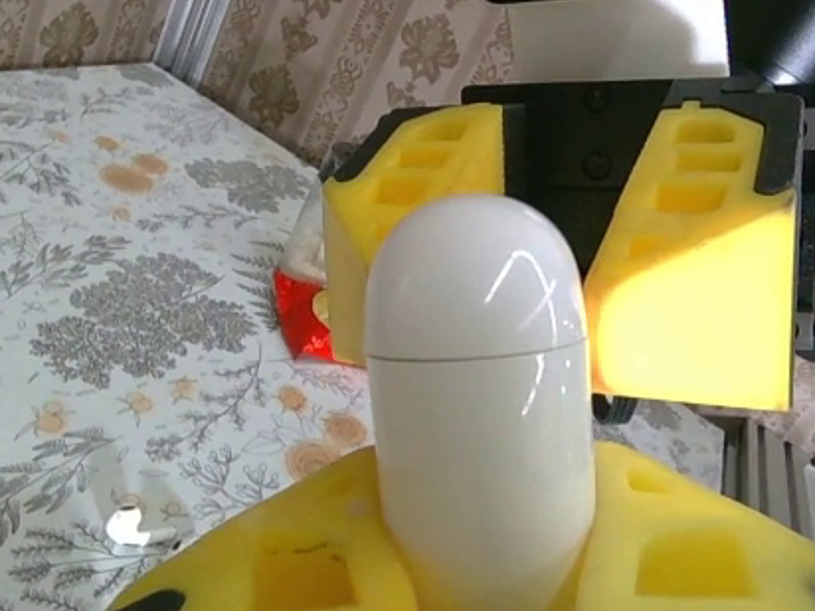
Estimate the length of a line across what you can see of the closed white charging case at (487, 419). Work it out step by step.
True span ≈ 1.9 cm
Edges: (374, 428), (589, 411)
Apparent span = √((589 - 374)² + (428 - 411)²) = 216 px
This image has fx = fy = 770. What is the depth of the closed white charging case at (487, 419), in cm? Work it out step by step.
Distance = focal length × true span / apparent span = 770 × 1.9 / 216 = 6.8 cm
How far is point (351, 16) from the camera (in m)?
0.81
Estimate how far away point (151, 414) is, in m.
0.42
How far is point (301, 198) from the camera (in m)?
0.72
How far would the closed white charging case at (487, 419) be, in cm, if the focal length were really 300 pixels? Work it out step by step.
Distance = focal length × true span / apparent span = 300 × 1.9 / 216 = 2.6 cm
